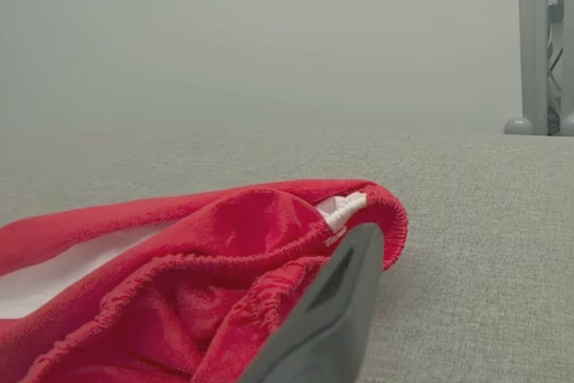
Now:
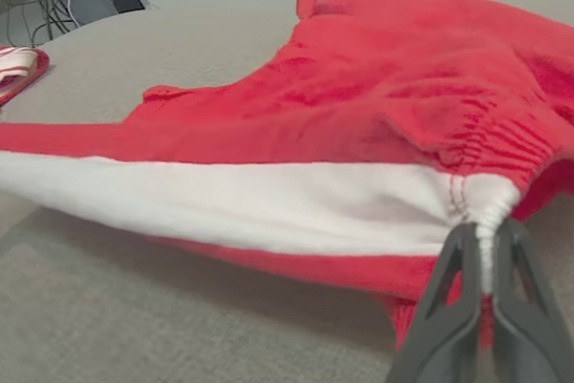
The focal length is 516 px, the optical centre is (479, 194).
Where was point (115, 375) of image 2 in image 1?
out of view
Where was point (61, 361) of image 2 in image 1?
out of view
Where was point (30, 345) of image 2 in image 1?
out of view
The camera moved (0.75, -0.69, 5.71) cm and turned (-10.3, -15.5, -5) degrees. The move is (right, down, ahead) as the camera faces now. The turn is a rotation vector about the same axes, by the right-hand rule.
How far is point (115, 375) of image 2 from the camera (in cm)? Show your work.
Match in image 1: out of view, so can't triangulate
Depth by eye ≈ 18.6 cm
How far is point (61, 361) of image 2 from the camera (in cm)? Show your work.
Match in image 1: out of view, so can't triangulate
Depth by eye ≈ 19.6 cm
